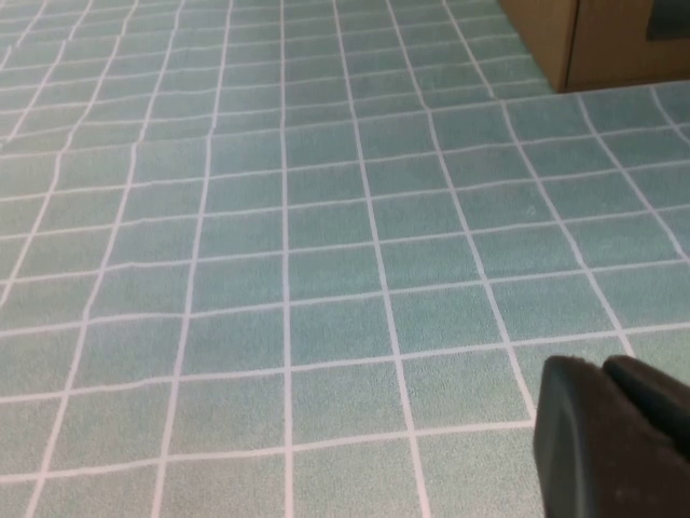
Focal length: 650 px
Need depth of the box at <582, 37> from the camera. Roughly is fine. 41 centimeters
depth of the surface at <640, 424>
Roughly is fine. 9 centimeters
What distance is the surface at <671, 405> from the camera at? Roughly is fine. 9 centimeters
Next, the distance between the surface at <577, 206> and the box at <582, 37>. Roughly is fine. 13 centimeters
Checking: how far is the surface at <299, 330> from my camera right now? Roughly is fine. 30 centimeters
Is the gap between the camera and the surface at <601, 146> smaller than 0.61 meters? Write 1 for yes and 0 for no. 1
